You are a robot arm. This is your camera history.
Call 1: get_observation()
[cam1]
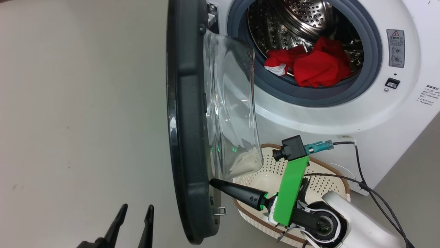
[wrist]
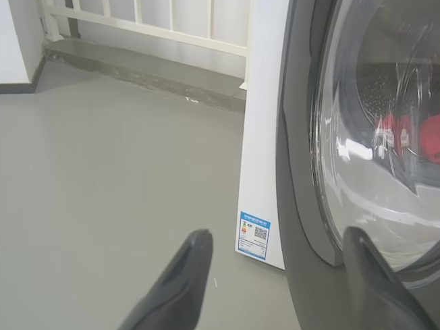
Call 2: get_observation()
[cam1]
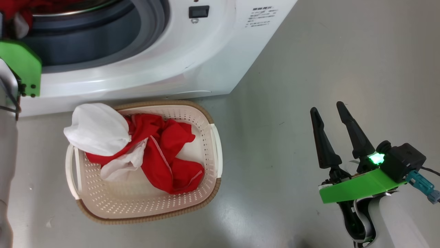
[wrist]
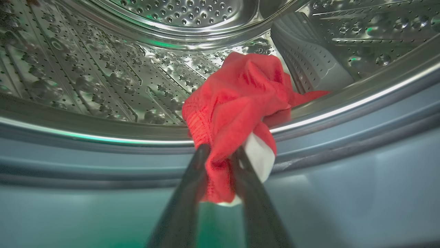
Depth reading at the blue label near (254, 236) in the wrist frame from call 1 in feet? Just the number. 2.3
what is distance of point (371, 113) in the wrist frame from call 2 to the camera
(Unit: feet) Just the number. 0.3
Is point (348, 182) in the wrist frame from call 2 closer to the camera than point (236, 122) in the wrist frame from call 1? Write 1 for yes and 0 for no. 1
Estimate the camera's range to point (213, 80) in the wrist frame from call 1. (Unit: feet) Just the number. 4.9
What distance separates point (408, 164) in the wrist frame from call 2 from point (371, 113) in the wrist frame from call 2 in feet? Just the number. 0.1
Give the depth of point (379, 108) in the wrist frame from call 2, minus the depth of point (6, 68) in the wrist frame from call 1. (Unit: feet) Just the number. -4.6
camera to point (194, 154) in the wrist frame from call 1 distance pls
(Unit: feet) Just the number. 3.8
